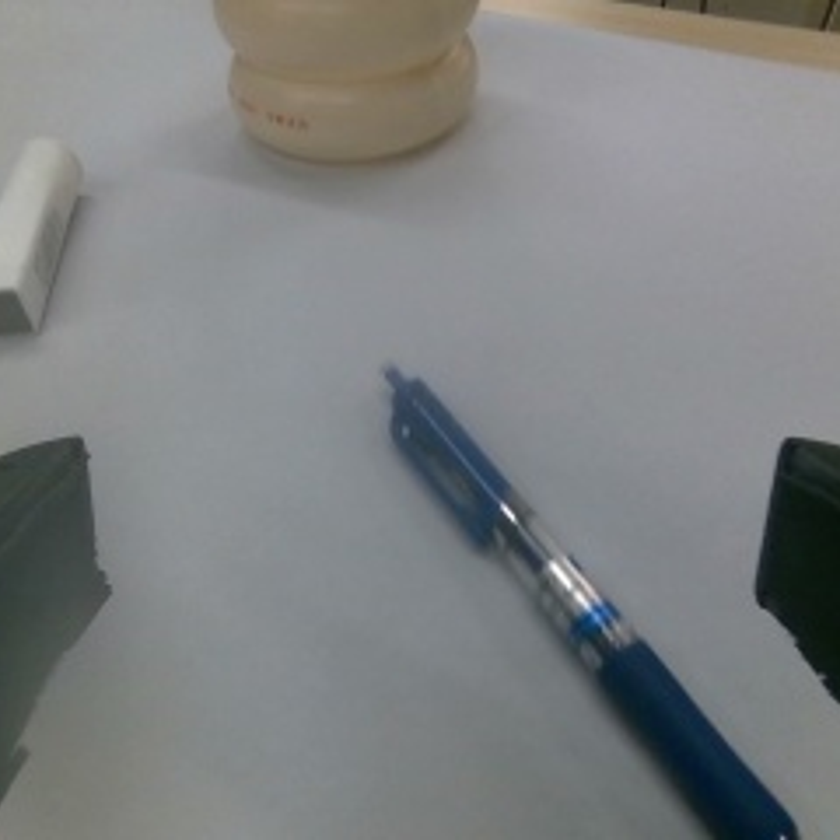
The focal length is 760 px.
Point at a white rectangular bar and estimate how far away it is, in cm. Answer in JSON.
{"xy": [22, 239], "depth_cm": 24.4}
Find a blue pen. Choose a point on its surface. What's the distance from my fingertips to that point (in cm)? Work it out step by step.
Where the fingertips would meet: pixel (416, 463), depth ≈ 11.2 cm
Blue pen: pixel (526, 540), depth ≈ 16.7 cm
Ahead = object depth - fingertip depth = 16.7 - 11.2 = 5.5 cm
Right of the fingertips ≈ 2.9 cm
Down from the fingertips ≈ 2.0 cm
Distance = √(ahead² + right² + down²) = √(5.5² + 2.9² + 2.0²) = 6.5 cm
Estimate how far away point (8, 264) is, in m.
0.23
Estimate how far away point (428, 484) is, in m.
0.19
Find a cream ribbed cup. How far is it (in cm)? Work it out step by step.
Pixel: (351, 82)
Edge pixels: (229, 80), (474, 80)
Apparent size = 474 - 229 = 245 px
Physical size ≈ 9.5 cm
Depth = focal length · physical size / apparent size = 760 · 9.5 / 245 = 29.5 cm
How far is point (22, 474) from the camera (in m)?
0.08
